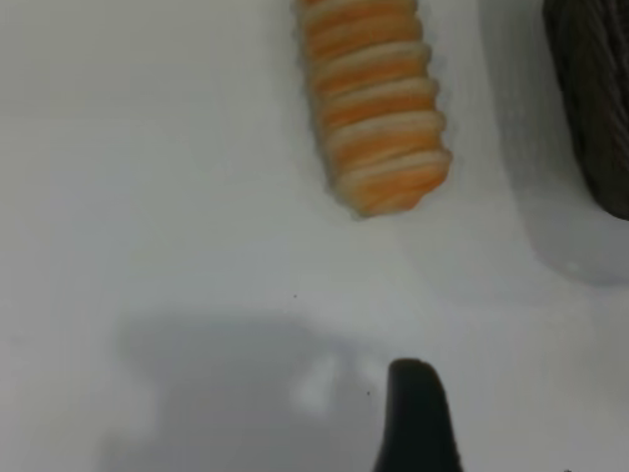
Could you estimate how far the bread @ x=371, y=70 is from the camera? Roughly is fine. Answer in a sentence.

I'd estimate 38 cm.

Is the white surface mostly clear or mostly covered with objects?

mostly clear

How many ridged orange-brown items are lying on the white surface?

There is one.

Taking depth into account, what's the distance between pixel x=283, y=104 and the bread @ x=371, y=70? Roughly is fine. Tell me briefly.

Somewhere around 6 cm.

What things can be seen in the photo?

toy-like bread, dark woven object, black gripper finger, white surface

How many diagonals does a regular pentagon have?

A regular pentagon has five diagonals.

